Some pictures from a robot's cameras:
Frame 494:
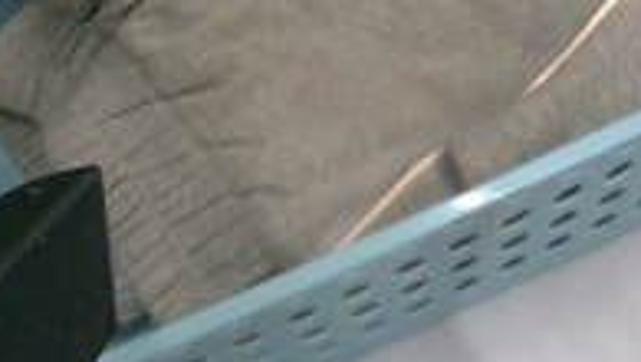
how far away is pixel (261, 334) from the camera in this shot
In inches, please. 7.0 in
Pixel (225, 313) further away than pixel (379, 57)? no
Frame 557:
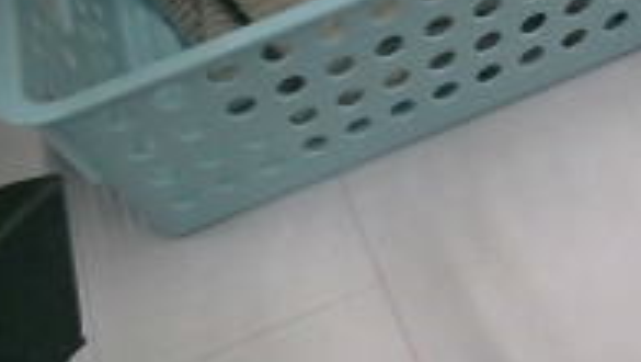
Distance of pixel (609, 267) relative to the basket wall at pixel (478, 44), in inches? 3.0 in
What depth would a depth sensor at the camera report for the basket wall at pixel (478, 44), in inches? 8.4 in
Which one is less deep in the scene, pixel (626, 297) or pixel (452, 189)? pixel (626, 297)
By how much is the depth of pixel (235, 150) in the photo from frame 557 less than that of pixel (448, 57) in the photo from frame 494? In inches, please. 1.3 in
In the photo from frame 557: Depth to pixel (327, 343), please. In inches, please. 8.4 in
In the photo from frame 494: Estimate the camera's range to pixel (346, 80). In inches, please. 9.1 in
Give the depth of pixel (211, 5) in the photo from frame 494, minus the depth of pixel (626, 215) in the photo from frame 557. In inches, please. 1.7 in
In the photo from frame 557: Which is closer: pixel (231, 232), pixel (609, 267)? pixel (609, 267)
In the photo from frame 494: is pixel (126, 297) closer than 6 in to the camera no
